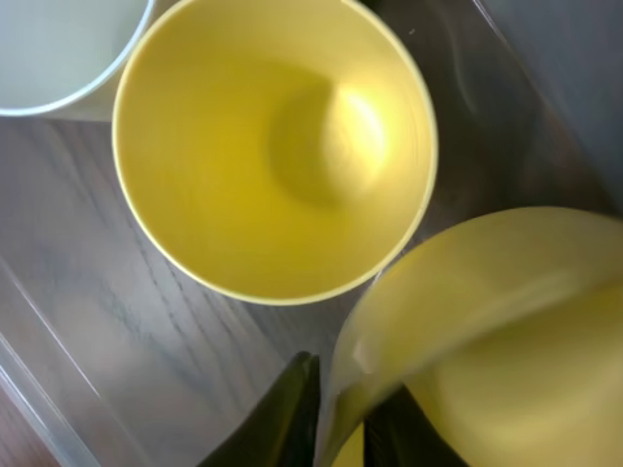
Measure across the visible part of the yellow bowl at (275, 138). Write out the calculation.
Actual size ≈ 7.1 cm
Edges: (116, 152), (436, 152)
Size in pixels = 436 - 116 = 320 px
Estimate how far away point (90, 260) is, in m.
0.199
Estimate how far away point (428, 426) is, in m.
0.065
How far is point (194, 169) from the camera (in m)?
0.117
